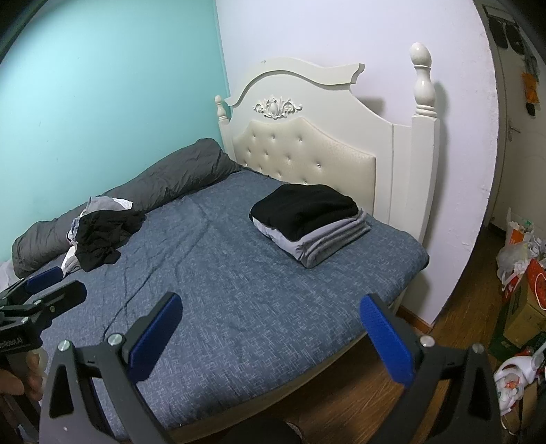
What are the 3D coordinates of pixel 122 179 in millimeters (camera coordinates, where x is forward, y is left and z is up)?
(1219, 1063, 322)

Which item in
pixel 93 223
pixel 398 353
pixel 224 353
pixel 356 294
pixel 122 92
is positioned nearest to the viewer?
pixel 398 353

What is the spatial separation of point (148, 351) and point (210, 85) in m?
1.706

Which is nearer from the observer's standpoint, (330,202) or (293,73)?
(330,202)

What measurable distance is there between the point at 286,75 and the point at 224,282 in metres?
0.822

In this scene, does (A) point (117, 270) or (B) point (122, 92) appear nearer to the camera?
(A) point (117, 270)

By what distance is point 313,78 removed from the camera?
0.631 meters

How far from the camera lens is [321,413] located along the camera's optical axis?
0.517 meters

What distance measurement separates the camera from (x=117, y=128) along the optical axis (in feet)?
3.523

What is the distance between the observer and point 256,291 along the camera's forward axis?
20.61 inches

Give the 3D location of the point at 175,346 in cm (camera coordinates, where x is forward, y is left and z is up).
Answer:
(40.2, 23.1, -28.9)

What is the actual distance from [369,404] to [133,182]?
66.59 inches

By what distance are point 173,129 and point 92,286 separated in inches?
45.70

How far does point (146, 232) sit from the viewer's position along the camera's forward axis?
0.946m

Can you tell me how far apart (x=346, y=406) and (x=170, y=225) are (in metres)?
1.105

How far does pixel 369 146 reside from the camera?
60.4cm

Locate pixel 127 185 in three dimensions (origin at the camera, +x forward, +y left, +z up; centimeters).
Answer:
(113.9, 93.9, 25.5)

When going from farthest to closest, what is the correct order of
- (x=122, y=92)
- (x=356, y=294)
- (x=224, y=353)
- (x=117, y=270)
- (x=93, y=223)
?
1. (x=122, y=92)
2. (x=93, y=223)
3. (x=117, y=270)
4. (x=356, y=294)
5. (x=224, y=353)

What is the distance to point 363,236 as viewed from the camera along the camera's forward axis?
596 mm

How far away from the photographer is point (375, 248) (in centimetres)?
54.2

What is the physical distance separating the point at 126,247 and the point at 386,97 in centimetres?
123.6

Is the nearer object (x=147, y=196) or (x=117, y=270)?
(x=117, y=270)

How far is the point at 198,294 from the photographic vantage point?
0.558 metres
